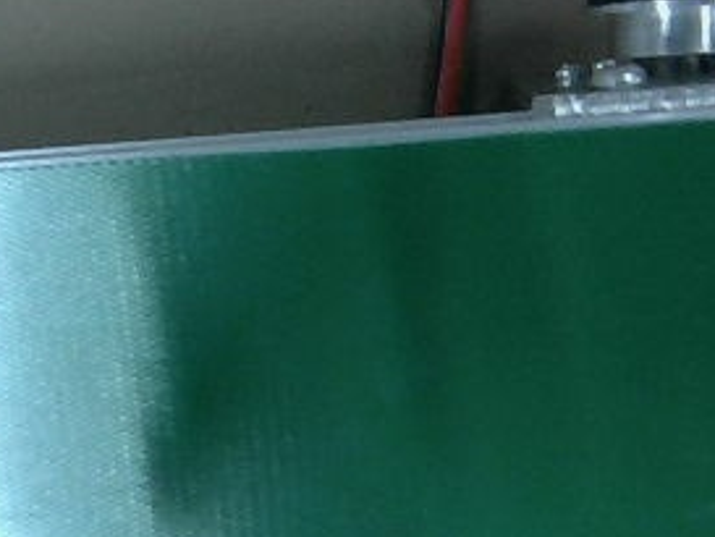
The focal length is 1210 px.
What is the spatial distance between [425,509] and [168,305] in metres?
0.048

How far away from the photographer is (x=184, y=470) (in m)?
0.180

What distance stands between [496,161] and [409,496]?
1.99 inches

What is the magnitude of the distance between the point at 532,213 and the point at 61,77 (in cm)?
11.0

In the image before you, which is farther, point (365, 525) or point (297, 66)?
point (297, 66)

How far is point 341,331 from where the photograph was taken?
17.5 centimetres

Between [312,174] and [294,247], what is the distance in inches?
0.43

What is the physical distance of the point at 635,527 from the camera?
0.586 ft

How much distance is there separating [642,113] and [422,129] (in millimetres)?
29

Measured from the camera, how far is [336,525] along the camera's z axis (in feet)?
0.593

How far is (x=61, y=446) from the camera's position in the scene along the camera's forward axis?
18.0cm

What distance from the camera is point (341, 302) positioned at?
174mm

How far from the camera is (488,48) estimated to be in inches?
9.13

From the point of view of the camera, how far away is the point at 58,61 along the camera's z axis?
236 mm

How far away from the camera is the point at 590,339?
0.570 feet

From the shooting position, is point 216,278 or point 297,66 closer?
point 216,278

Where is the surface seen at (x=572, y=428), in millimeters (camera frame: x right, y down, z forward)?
(30, 23, 176)

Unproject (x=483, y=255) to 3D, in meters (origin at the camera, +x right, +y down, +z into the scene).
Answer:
(0.017, -0.002, 0.172)

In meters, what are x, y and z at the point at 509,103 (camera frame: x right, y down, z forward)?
(0.029, -0.031, 0.234)
